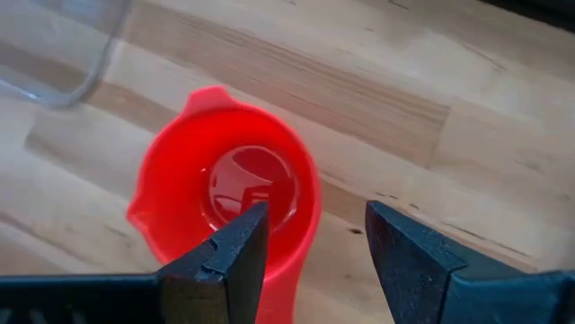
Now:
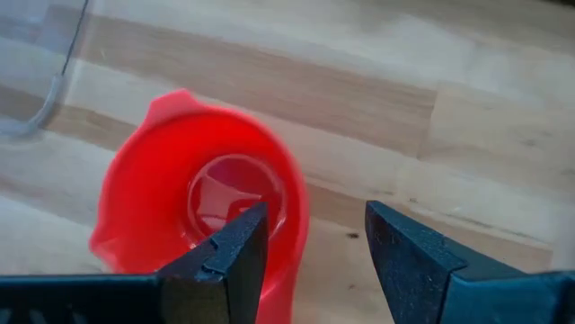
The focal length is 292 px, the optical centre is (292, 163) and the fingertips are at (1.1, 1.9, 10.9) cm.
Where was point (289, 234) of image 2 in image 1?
[299, 225]
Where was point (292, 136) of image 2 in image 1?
[312, 135]
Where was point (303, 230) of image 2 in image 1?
[313, 222]
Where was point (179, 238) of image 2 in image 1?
[200, 217]
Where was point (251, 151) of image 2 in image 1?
[271, 145]
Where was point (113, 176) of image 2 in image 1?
[150, 157]
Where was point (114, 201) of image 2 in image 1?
[150, 178]
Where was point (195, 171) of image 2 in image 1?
[219, 157]
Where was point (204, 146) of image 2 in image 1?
[231, 136]
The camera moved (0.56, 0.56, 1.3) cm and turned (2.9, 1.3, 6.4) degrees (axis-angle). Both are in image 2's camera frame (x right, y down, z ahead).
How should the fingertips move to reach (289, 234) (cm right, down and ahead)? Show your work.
Match in image 1: (299, 225)
Lens distortion: small
Without the rotation = (299, 225) rotated by (-2.9, -1.3, -6.4) degrees = (300, 240)
Parallax in x = 300 - 289 = 11 px
Pixels from centre = 300 - 292 = 8 px
Depth = (focal length × move right - pixels from centre × move ahead) / parallax = (292 × 0.56 - 8 × 1.3) / 11 = (163.52 - 10.4) / 11 = 153.12 / 11 = 13.9 cm
Right of the camera = (x - centre x) × depth / focal length = (289 - 292) × 13.9 / 292 = -0.1 cm
Down from the camera = (y - centre y) × depth / focal length = (234 - 163) × 13.9 / 292 = 3.4 cm
From the fingertips = (right, down, depth) - fingertips = (-0.1, 3.4, 13.9) - (1.1, 1.9, 10.9) = (-1.2, 1.5, 3.0) cm
If I closed now, would that point be between the fingertips? no
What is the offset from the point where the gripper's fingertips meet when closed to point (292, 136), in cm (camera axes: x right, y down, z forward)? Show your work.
Match in image 1: (312, 135)
Lens distortion: small
Without the rotation = (312, 135) rotated by (-2.9, -1.3, -6.4) degrees = (303, 148)
Parallax in y = 148 - 136 = 12 px
Pixels from centre = 148 - 163 = -15 px
Depth = (focal length × move down - pixels from centre × move ahead) / parallax = (292 × 0.56 - (-15) × 1.3) / 12 = (163.52 - (-19.5)) / 12 = 183.02 / 12 = 15.3 cm
Right of the camera = (x - centre x) × depth / focal length = (292 - 292) × 15.3 / 292 = 0.0 cm
Down from the camera = (y - centre y) × depth / focal length = (136 - 163) × 15.3 / 292 = -1.4 cm
From the fingertips = (right, down, depth) - fingertips = (0.0, -1.4, 15.3) - (1.1, 1.9, 10.9) = (-1.1, -3.3, 4.4) cm
If I closed now, would that point be between the fingertips? no
